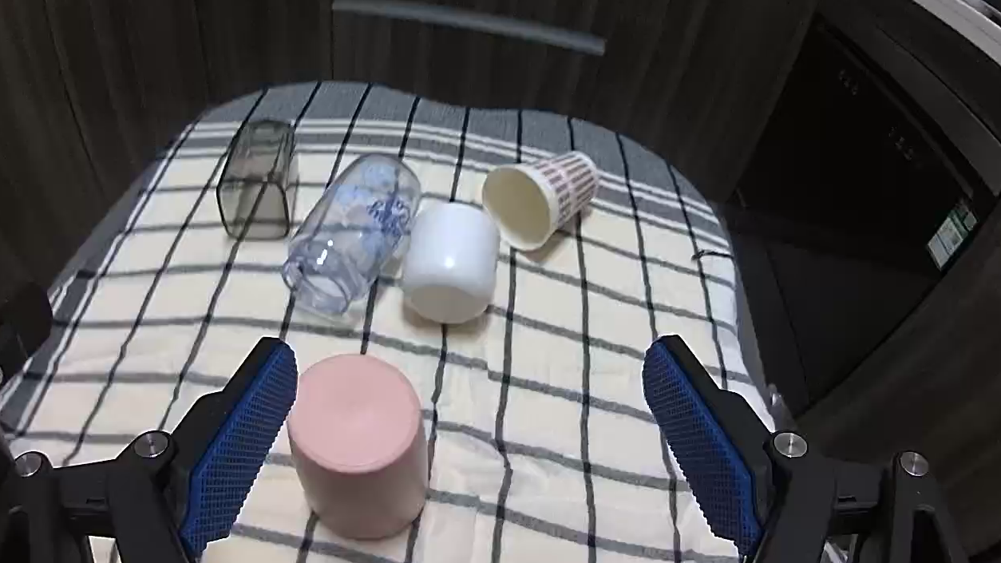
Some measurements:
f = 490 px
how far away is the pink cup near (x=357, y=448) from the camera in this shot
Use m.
Close to 0.176 metres.
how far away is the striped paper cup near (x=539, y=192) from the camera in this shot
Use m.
Close to 0.376 metres.
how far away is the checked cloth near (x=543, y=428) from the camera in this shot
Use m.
Close to 0.298 metres.
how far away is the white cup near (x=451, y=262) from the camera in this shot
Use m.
Close to 0.321 metres.
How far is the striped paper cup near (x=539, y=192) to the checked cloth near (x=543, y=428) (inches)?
They're about 6.9 inches apart.
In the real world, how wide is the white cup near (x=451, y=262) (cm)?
Roughly 6.4 centimetres.
